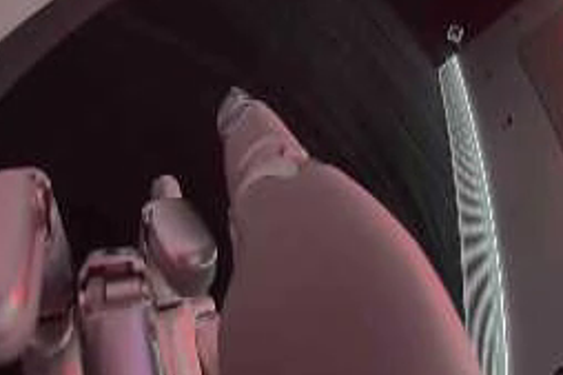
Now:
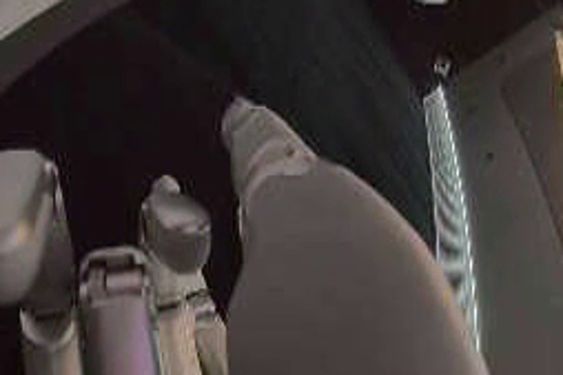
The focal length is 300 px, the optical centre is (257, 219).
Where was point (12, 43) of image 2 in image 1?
[8, 45]
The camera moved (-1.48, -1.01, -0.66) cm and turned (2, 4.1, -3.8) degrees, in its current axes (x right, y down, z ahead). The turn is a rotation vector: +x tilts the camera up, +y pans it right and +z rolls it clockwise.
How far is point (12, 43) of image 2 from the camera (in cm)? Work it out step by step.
Match in image 1: (8, 45)
Lens distortion: too large to triangulate
Depth by eye: about 18.7 cm
